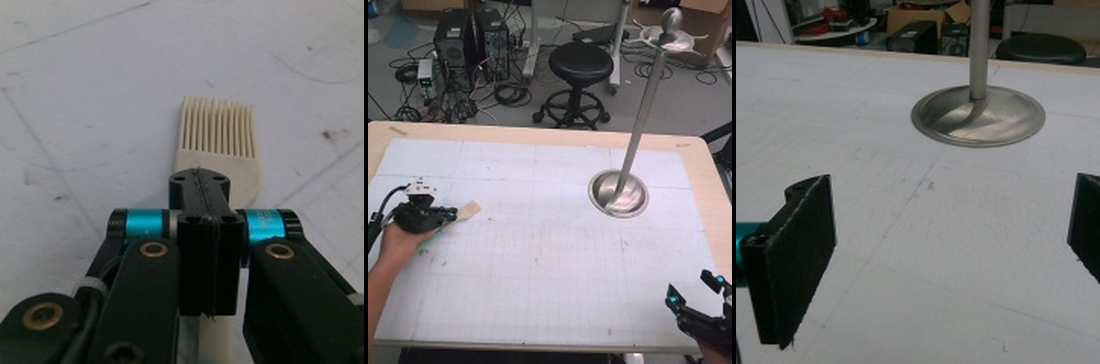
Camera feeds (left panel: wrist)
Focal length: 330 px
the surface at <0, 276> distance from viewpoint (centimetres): 10.0
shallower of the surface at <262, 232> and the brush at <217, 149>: surface at <262, 232>
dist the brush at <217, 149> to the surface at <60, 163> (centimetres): 6.0
